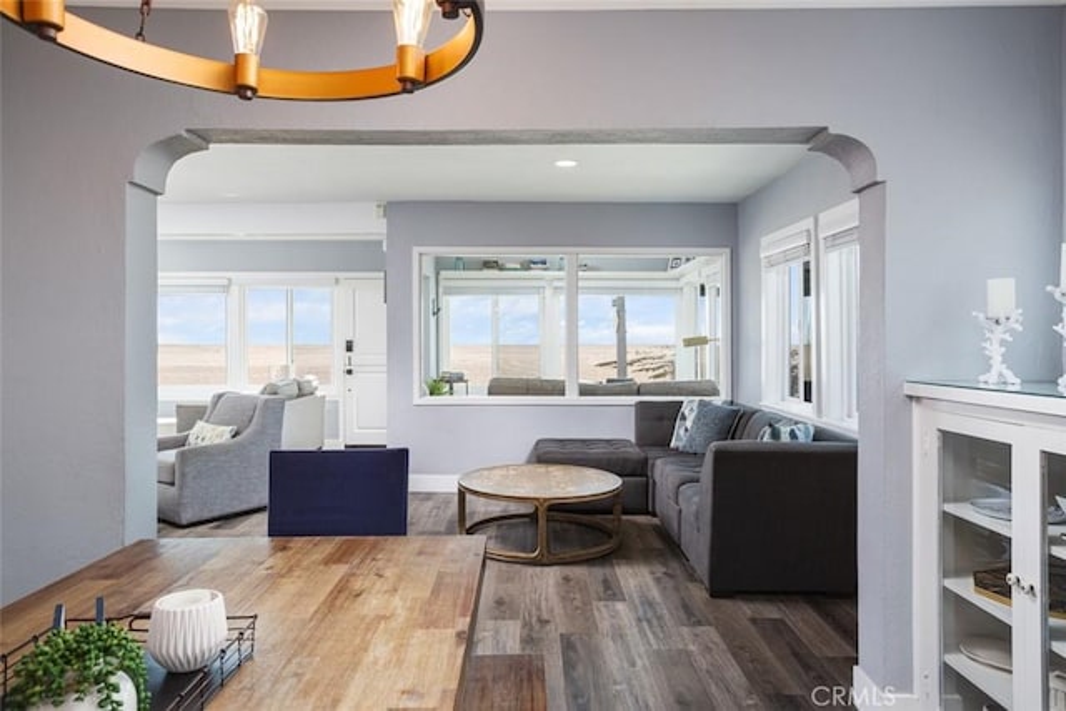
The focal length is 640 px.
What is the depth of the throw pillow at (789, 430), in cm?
361.9
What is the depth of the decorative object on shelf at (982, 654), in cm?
189.4
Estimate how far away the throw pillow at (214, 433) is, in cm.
494.1
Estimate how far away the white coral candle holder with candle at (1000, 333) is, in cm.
197.3
